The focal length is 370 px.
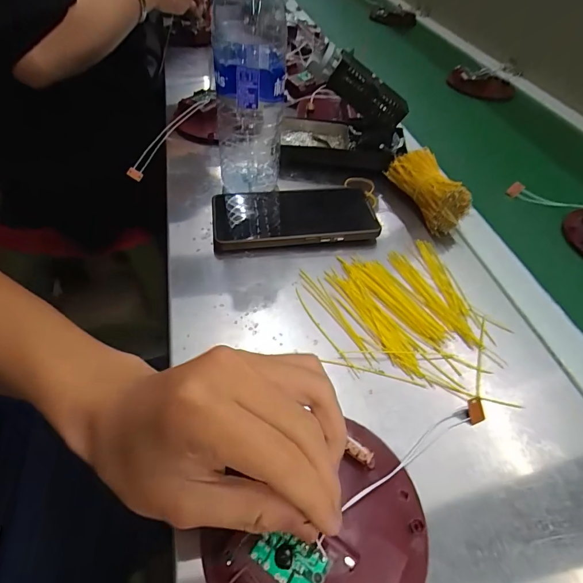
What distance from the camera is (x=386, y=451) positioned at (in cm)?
23.1

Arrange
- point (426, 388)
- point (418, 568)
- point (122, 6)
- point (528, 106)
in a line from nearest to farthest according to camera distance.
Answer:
point (418, 568) < point (426, 388) < point (122, 6) < point (528, 106)

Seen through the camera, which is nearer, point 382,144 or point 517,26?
point 382,144

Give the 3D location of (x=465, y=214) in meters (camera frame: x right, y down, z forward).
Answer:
(0.177, -0.078, 0.380)

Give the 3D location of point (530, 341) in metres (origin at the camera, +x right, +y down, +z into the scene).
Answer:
(0.199, 0.041, 0.310)

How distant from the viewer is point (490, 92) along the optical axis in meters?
0.675

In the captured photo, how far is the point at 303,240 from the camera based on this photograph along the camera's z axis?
35.7 cm

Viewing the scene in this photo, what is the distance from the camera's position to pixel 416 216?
0.459m

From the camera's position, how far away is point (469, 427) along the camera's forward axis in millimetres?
254

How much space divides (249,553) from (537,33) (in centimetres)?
110.3

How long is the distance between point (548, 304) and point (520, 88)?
1.830ft

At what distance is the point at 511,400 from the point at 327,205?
0.341 metres

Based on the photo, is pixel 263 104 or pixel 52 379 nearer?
pixel 52 379

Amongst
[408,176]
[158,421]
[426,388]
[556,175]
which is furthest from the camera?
[556,175]

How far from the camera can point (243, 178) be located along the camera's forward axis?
0.416 meters

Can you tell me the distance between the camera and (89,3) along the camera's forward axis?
1.490 feet

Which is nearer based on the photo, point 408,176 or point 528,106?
point 408,176

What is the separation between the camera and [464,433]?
0.251 meters

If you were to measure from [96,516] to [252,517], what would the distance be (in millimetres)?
372

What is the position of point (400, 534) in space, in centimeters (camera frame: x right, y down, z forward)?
(6.0, 13.4, 20.4)

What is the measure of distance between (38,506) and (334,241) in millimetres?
433

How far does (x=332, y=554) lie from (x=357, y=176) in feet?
1.229

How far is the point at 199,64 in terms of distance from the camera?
2.356 feet
